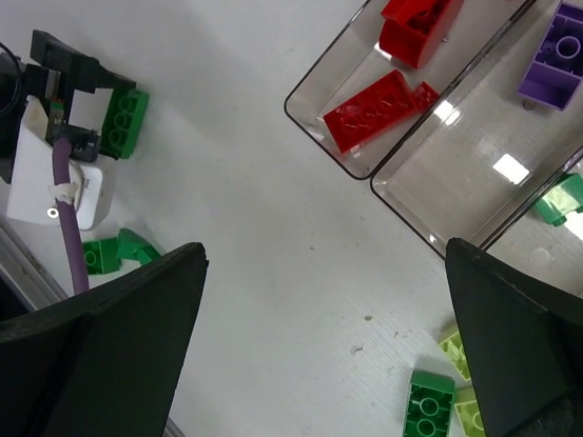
If a person has spotted the green brick at pixel (x=128, y=105), is looking rightward in the picture the right advice for finding the green lego at pixel (x=432, y=392)?
Yes
To guide a person at the camera from the green lego at pixel (x=432, y=392) to the green brick at pixel (x=128, y=105), do I say go left or right?
Left
